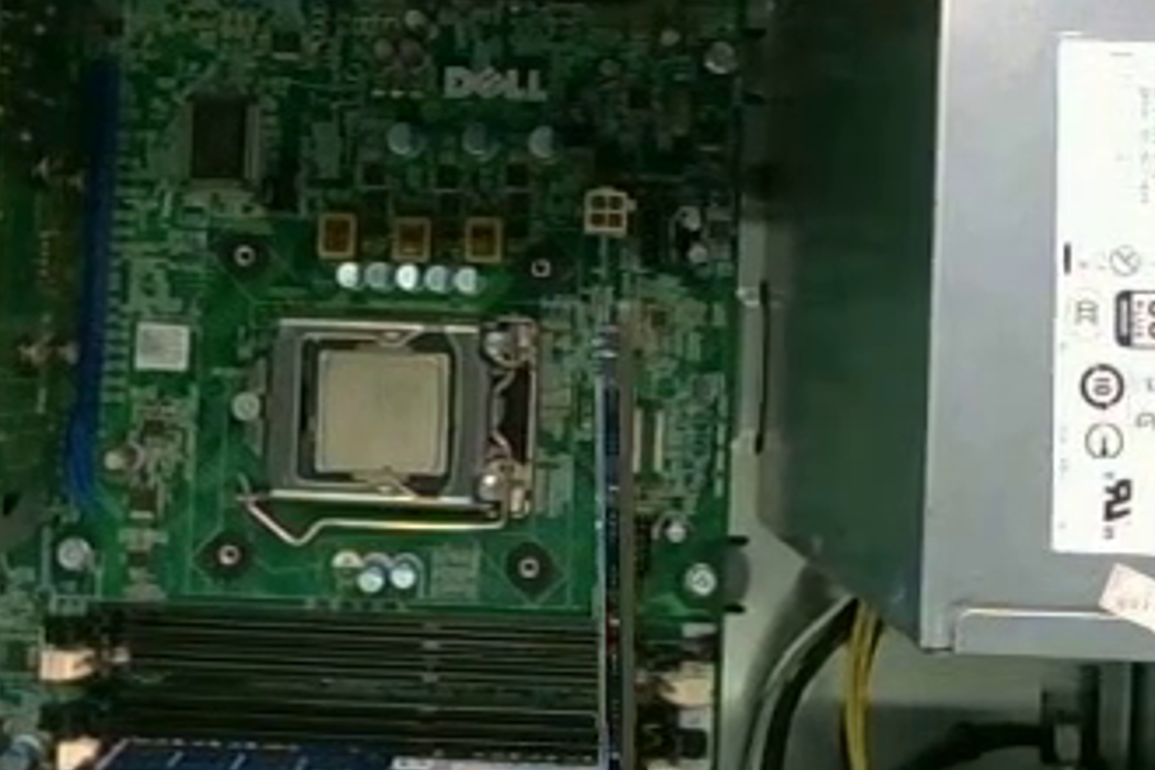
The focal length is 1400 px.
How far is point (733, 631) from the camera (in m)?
0.35
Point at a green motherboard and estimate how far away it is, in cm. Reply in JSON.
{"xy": [330, 260], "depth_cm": 35.0}
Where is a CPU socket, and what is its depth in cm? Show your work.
Position in the image: (390, 411)
Edges: (267, 418), (533, 418)
Apparent size = 533 − 267 = 266 px
Physical size ≈ 6.6 cm
Depth = focal length × physical size / apparent size = 1400 × 6.6 / 266 = 34.7 cm
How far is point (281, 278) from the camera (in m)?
0.35
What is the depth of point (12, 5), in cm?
28.5
